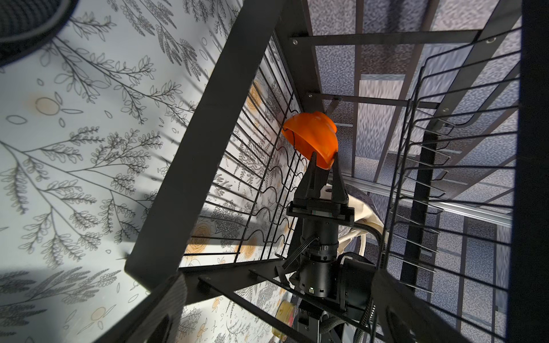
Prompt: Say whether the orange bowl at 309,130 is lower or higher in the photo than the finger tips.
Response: higher

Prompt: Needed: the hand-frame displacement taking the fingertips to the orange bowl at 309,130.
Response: right by 0.049 metres, up by 0.007 metres, forward by 0.222 metres

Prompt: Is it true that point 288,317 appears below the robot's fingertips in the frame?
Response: yes

